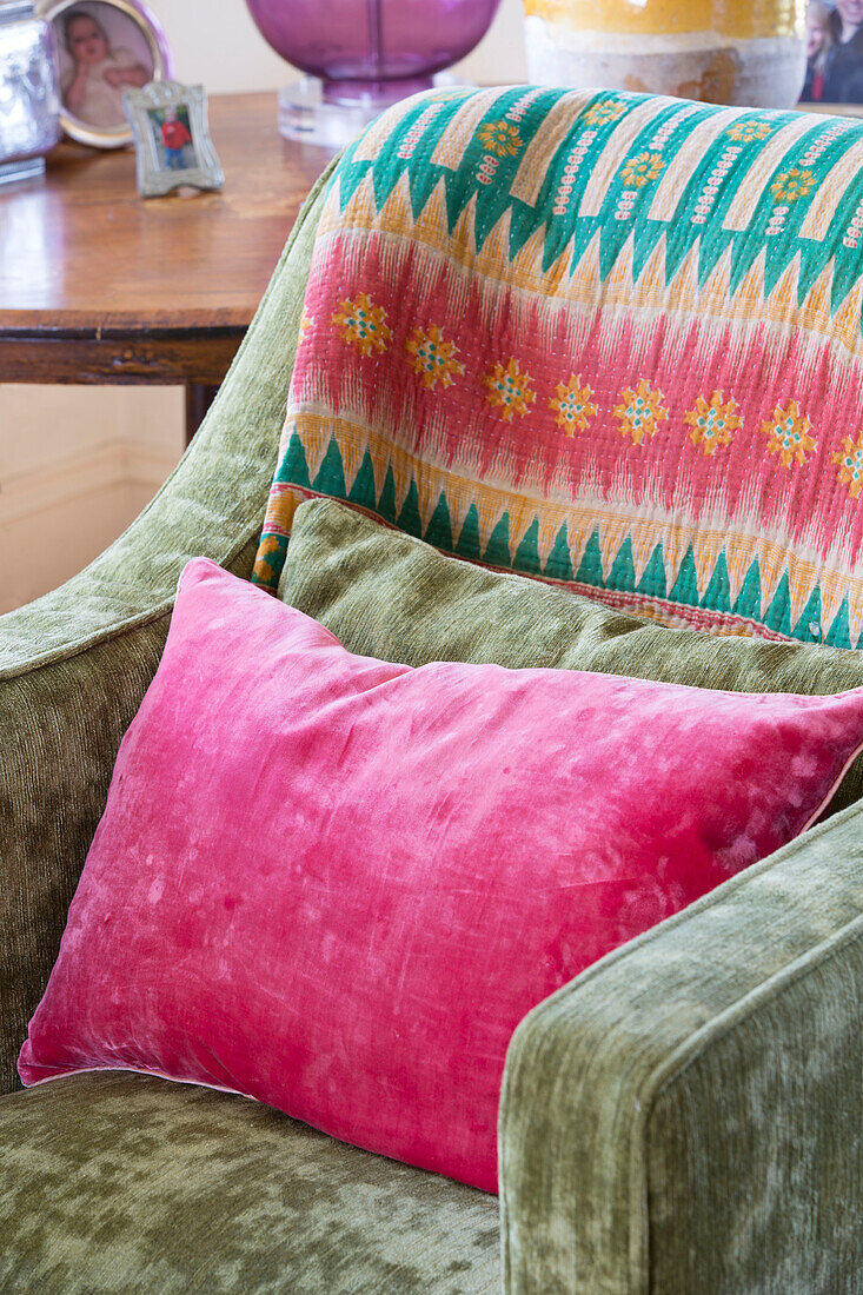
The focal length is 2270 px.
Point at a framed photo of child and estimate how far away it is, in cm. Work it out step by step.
Position in the image: (171, 139)
Endpoints: (154, 81), (185, 184)
Apparent span = √((185 - 154)² + (184 - 81)²) = 108 px
True span ≈ 10.0 cm
Distance = focal length · true span / apparent span = 2270 · 10.0 / 108 = 210.2 cm
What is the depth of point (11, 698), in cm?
151.5
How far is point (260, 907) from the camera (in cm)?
138.5
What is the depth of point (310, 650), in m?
1.466
